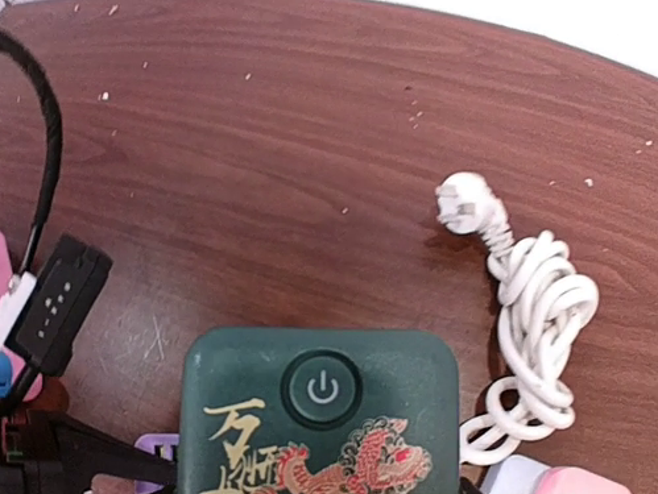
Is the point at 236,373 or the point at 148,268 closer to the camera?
the point at 236,373

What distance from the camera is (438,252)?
0.274 meters

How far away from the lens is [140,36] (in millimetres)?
400

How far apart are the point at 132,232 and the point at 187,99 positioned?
127 mm

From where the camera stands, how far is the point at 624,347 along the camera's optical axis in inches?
9.36

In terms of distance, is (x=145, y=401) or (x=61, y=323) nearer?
(x=61, y=323)

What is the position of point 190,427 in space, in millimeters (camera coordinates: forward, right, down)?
(77, -26, 34)

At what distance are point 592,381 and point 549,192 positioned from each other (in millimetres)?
131

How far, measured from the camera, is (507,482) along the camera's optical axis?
18.9cm

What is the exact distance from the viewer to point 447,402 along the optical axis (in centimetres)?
8.1

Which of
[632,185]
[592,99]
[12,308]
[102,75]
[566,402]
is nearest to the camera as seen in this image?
[12,308]

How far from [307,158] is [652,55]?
36.4 centimetres

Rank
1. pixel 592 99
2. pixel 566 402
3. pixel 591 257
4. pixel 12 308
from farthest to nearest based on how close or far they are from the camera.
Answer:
pixel 592 99 → pixel 591 257 → pixel 566 402 → pixel 12 308

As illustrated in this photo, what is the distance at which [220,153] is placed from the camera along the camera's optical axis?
320mm

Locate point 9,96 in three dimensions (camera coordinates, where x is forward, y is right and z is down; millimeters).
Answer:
(390, -350, -173)

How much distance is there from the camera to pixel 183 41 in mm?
386

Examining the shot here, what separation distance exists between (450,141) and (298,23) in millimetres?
189

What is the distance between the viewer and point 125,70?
1.237ft

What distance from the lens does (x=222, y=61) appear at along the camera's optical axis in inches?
14.41

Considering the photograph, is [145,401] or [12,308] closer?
[12,308]

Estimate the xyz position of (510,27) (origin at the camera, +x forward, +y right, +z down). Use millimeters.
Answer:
(368, 174, -210)

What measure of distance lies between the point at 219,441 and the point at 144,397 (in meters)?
0.201

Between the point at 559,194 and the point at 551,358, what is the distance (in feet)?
0.440
